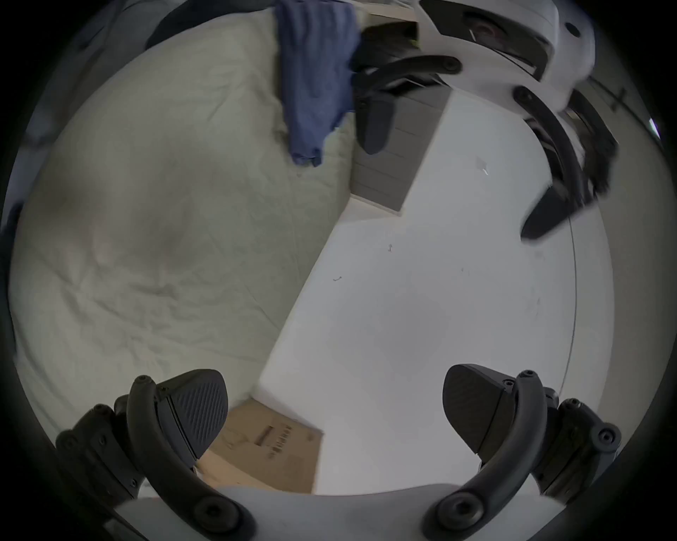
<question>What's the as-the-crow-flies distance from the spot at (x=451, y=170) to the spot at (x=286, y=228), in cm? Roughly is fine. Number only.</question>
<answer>182</answer>
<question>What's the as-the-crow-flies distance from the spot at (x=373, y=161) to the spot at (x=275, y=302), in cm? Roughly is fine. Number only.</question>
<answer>87</answer>
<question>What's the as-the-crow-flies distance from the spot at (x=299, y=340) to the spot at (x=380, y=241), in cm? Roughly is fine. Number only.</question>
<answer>83</answer>
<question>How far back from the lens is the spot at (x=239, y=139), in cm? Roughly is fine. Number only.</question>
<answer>28</answer>
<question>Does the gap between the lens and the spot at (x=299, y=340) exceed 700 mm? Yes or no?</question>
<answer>yes</answer>
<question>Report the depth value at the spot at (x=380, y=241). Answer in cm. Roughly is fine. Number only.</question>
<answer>134</answer>
